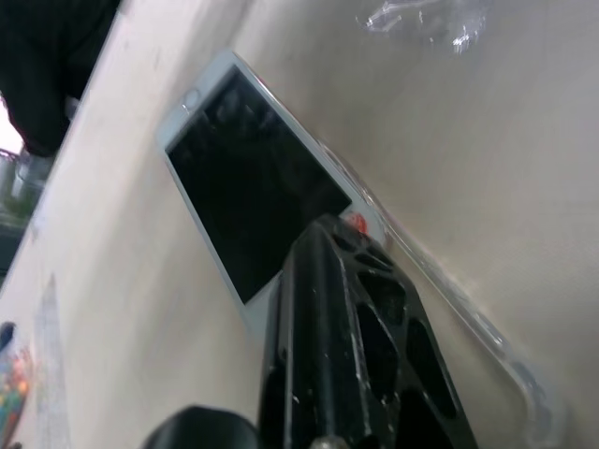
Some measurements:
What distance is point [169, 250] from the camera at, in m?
0.204 m
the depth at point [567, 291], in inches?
3.2 in
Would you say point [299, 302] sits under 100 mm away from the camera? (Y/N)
Y
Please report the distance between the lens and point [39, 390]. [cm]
30.7 cm
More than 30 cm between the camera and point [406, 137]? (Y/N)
N
